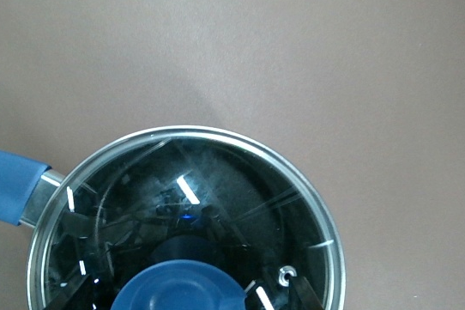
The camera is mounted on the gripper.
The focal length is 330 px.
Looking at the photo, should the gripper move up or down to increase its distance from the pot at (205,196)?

Down

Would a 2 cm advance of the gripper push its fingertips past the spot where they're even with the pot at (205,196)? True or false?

False

